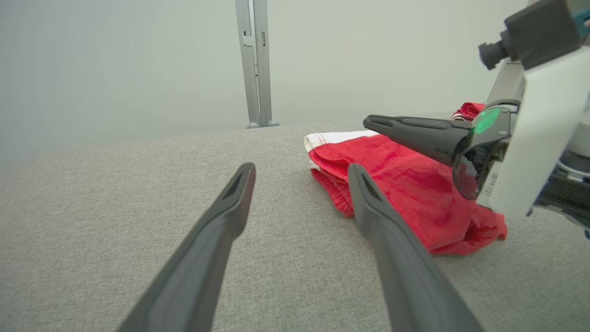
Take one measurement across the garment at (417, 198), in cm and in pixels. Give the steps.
Real size ≈ 20.7 cm
Endpoints: (308, 152), (506, 235)
Size in pixels = √((506 − 308)² + (235 − 152)²) = 215 px
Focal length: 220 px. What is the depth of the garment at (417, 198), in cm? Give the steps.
Distance from the camera = focal length × real size ÷ size in pixels = 220 × 20.7 ÷ 215 = 21.2 cm
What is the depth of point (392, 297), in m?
0.064
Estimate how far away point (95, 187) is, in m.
0.269
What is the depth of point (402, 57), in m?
0.749
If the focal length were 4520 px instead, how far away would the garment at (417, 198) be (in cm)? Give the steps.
Distance from the camera = focal length × real size ÷ size in pixels = 4520 × 20.7 ÷ 215 = 435.2 cm
